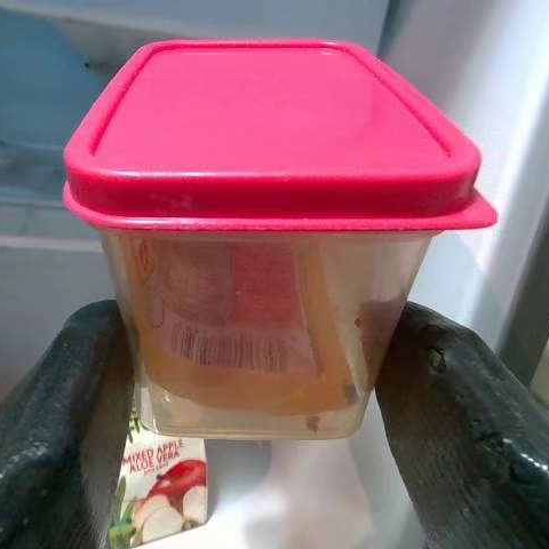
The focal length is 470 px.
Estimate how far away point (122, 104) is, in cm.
8.9
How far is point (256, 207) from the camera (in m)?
0.06
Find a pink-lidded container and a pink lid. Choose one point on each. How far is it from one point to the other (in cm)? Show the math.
Pink-lidded container: at (269, 185), depth ≈ 6.0 cm
Pink lid: at (287, 134), depth ≈ 7.5 cm
Offset in the image plane ≈ 1.2 cm
Depth offset = 7.5 − 6.0 = 1.5 cm
Straight-line distance = √(offset in the image plane² + depth offset²) = √(1.2² + 1.5²) = 1.9 cm
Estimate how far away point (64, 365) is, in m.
0.07
